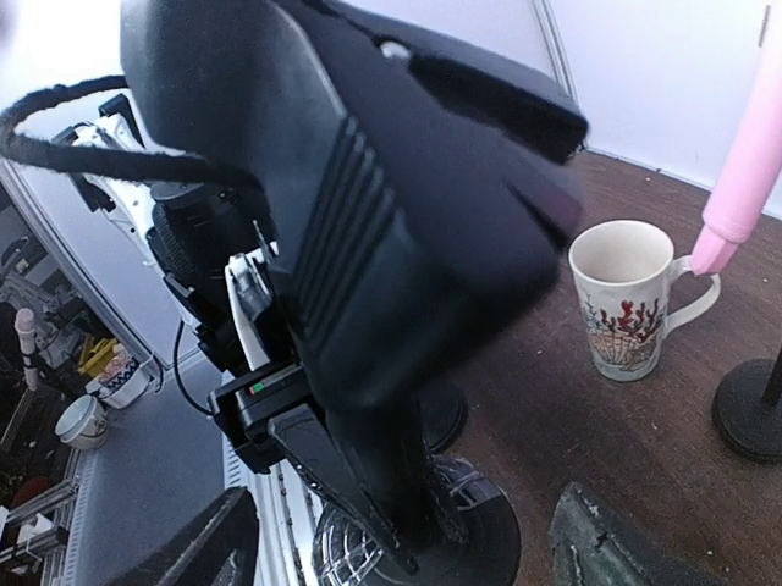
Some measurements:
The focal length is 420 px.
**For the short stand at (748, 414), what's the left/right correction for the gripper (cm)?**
Looks like 30.4 centimetres right.

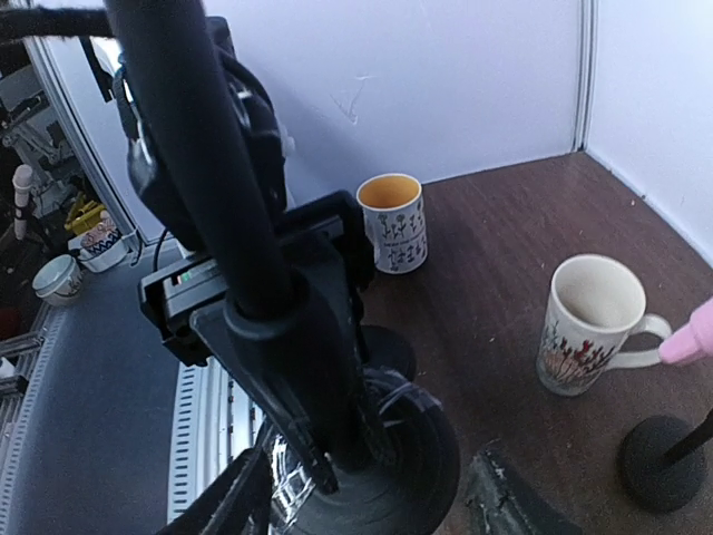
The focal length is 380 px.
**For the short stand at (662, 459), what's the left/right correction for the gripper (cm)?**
Looks like 30.1 centimetres right.

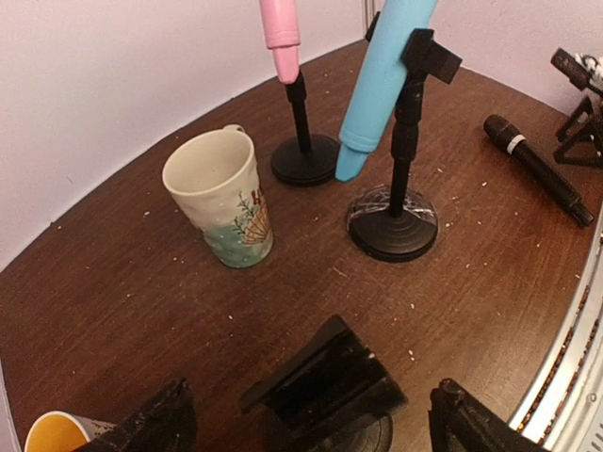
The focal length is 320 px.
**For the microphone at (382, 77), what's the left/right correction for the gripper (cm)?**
Looks like 4.7 centimetres right.

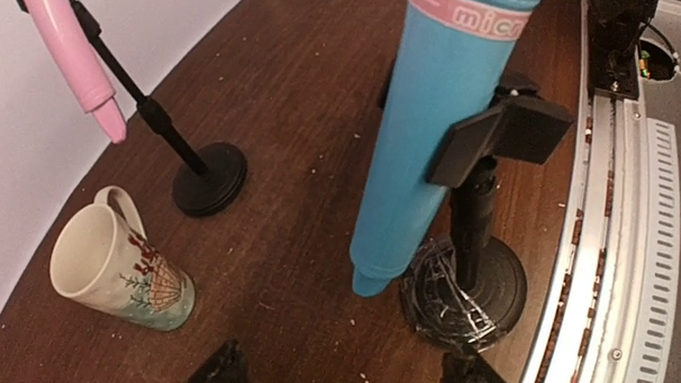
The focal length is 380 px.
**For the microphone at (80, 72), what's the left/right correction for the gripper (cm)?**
Looks like 20.6 centimetres left.

